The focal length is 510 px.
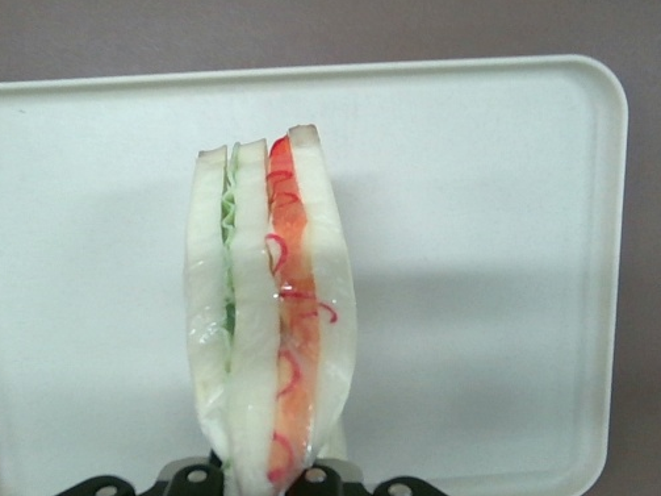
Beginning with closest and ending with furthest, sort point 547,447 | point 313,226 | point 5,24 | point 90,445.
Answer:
point 313,226 → point 5,24 → point 90,445 → point 547,447

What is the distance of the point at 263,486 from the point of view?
0.114 metres

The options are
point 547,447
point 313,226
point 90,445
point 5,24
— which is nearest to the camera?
point 313,226

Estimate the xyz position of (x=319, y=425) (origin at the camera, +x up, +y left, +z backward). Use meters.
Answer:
(-0.044, 0.003, -0.124)

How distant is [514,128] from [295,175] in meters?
0.173

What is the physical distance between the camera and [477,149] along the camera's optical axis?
29.3 centimetres

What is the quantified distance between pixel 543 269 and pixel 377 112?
0.134 metres

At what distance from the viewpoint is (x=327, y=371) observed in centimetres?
13.2

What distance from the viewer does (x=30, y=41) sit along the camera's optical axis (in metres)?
0.268

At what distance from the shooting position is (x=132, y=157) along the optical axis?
27.8 cm

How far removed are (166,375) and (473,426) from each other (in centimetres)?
19.2

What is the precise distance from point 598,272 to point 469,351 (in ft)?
0.293

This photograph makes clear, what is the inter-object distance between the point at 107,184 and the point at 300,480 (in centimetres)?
22.2

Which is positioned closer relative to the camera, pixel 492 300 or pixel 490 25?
pixel 490 25

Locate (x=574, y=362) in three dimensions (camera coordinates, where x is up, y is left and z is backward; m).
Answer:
(-0.071, -0.150, -0.316)

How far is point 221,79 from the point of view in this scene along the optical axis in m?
0.277

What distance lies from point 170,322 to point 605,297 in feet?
0.850

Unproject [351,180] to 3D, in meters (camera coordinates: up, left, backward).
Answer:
(0.037, -0.011, -0.290)

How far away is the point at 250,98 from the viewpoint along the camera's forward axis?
0.280 metres

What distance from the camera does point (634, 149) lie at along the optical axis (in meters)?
0.301

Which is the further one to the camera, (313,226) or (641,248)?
(641,248)

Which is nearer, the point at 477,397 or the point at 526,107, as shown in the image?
the point at 526,107

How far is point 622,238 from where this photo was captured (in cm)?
30.8
